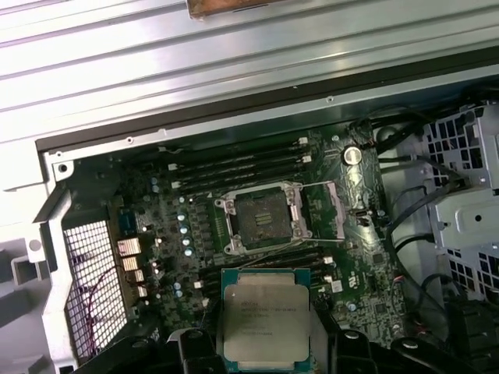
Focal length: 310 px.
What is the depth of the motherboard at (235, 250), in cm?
34.8
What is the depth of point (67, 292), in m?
0.219
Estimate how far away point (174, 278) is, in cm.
36.1
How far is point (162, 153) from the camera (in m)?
0.330
